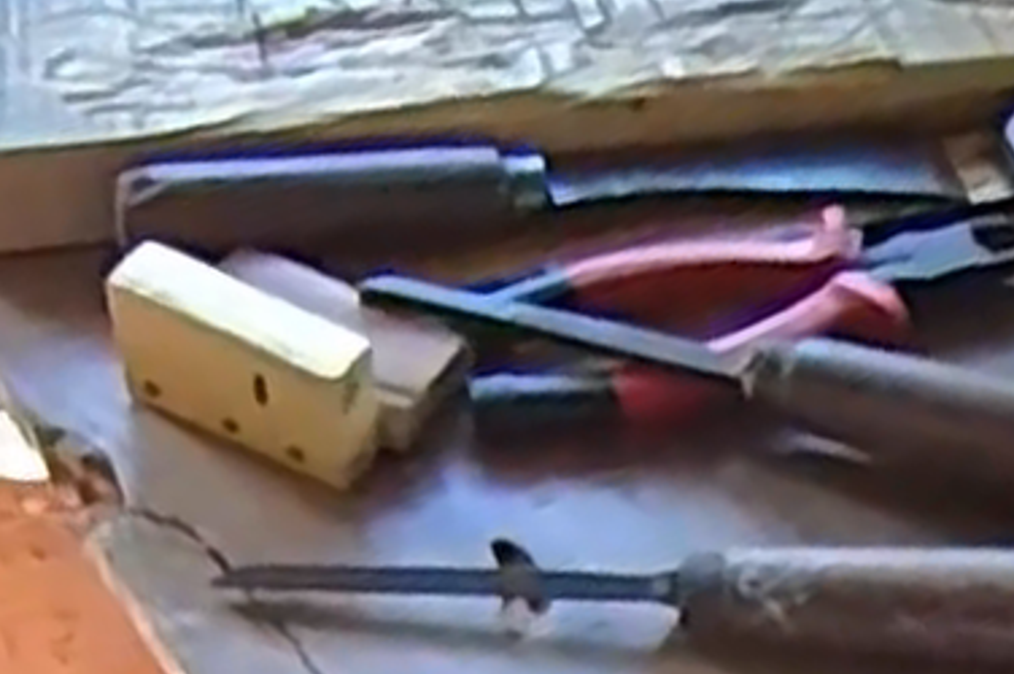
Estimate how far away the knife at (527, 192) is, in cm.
64.2
